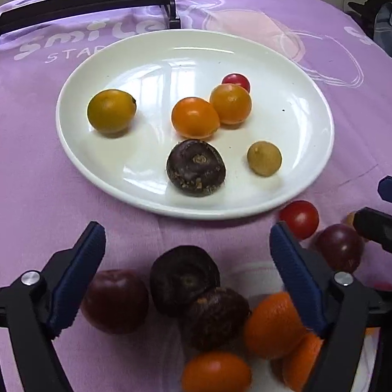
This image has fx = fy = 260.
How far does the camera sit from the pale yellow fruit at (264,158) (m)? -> About 0.191 metres from the camera.
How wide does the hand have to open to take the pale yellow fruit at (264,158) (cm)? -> Around 2.8 centimetres across.
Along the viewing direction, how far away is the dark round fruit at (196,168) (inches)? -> Maybe 7.0 inches.
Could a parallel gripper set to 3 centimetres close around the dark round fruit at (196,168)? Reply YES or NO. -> NO
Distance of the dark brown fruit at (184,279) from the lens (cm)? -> The dark brown fruit at (184,279) sits about 14.1 centimetres away.
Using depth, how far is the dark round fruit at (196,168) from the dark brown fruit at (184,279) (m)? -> Around 0.074 metres.
